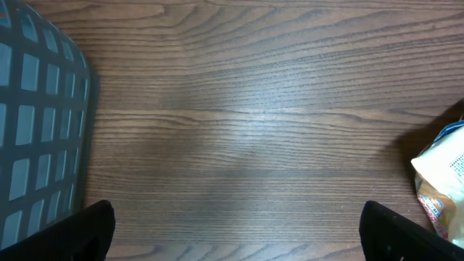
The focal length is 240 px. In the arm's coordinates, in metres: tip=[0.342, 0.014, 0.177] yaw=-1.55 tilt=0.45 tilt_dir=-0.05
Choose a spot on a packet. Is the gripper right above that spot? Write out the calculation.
Packet: pixel (438, 162)
Where the gripper would land: (226, 159)
Error right in the picture ≈ 0.227 m
Error up in the picture ≈ 0.002 m
Picture right, in the arm's axes = (cos(yaw), sin(yaw)) = (cos(-1.55), sin(-1.55)) = (0.021, -1.000)
Picture up, in the arm's axes = (-sin(yaw), cos(yaw)) = (1.000, 0.021)
Move = error right × picture right + error up × picture up = 0.227 × (0.021, -1.000) + 0.002 × (1.000, 0.021) = (0.007, -0.227) m
Goal = tip + move = (0.342, 0.014) + (0.007, -0.227) = (0.349, -0.213) m
Distance to move = √(0.007² + (-0.227)²) = 0.227 m
Lined up (within 0.02 m)? 0.227 ≥ 0.02, so no
